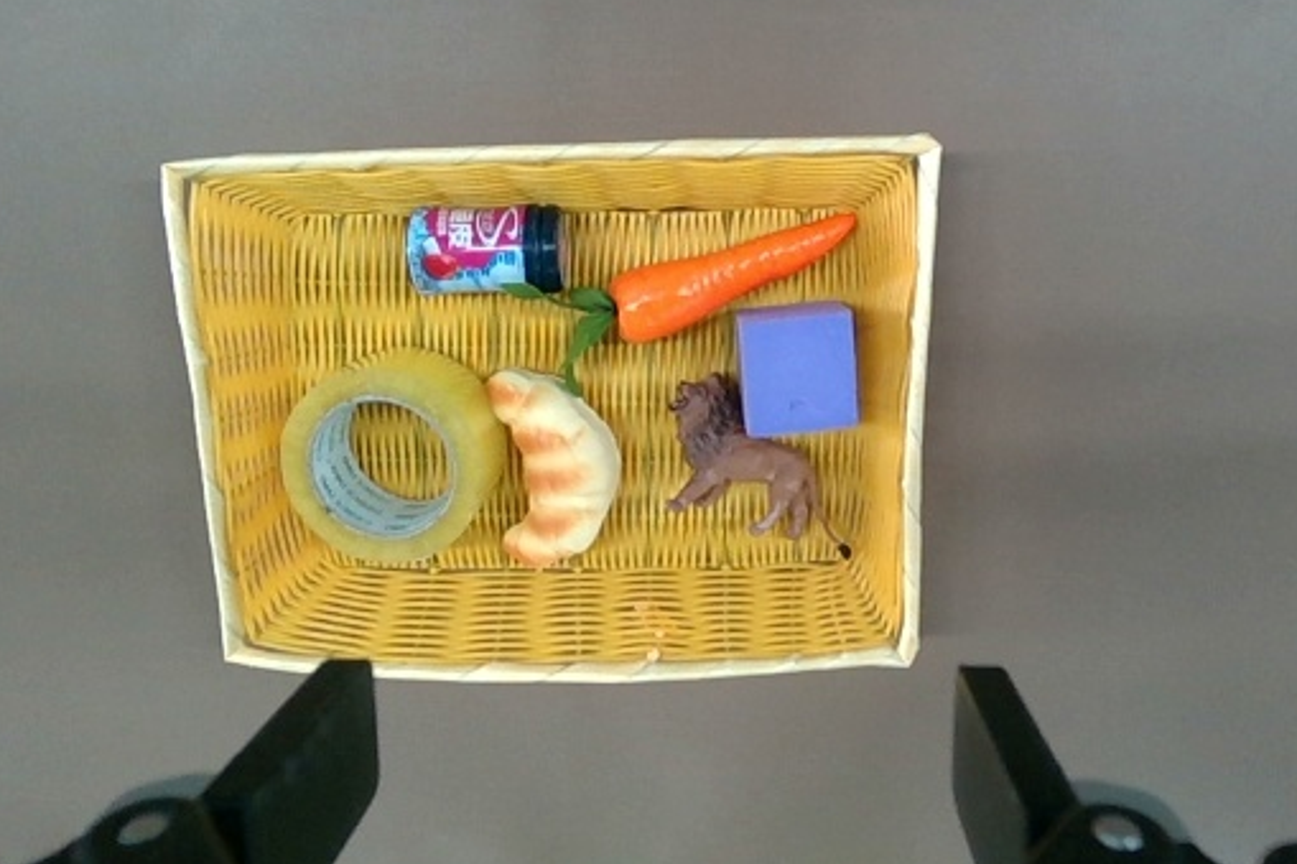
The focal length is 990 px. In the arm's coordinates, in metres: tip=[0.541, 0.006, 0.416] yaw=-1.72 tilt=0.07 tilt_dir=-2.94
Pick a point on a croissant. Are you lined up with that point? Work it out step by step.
Croissant: at (572, 454)
Going straight down, the gripper lands at: (696, 315)
Error right in the image ≈ -0.070 m
Error up in the image ≈ -0.074 m
Image right, in the arm's axes = (cos(yaw), sin(yaw)) = (cos(-1.72), sin(-1.72)) = (-0.149, -0.989)
Image up, in the arm's axes = (-sin(yaw), cos(yaw)) = (0.989, -0.149)
Move = error right · image right + error up · image up = -0.070 · (-0.149, -0.989) + (-0.074) · (0.989, -0.149) = (-0.063, 0.080) m
Goal = tip + move = (0.541, 0.006) + (-0.063, 0.080) = (0.478, 0.086) m
Length of the move = √((-0.063)² + 0.080²) = 0.102 m
Lined up (within 0.02 m)? 0.102 ≥ 0.02, so no
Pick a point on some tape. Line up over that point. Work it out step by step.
Tape: at (373, 523)
Going straight down, the gripper lands at: (696, 315)
Error right in the image ≈ -0.182 m
Error up in the image ≈ -0.113 m
Image right, in the arm's axes = (cos(yaw), sin(yaw)) = (cos(-1.72), sin(-1.72)) = (-0.149, -0.989)
Image up, in the arm's axes = (-sin(yaw), cos(yaw)) = (0.989, -0.149)
Move = error right · image right + error up · image up = -0.182 · (-0.149, -0.989) + (-0.113) · (0.989, -0.149) = (-0.085, 0.197) m
Goal = tip + move = (0.541, 0.006) + (-0.085, 0.197) = (0.456, 0.203) m
Length of the move = √((-0.085)² + 0.197²) = 0.215 m
Lined up to begin with (within 0.02 m)? 0.215 ≥ 0.02, so no
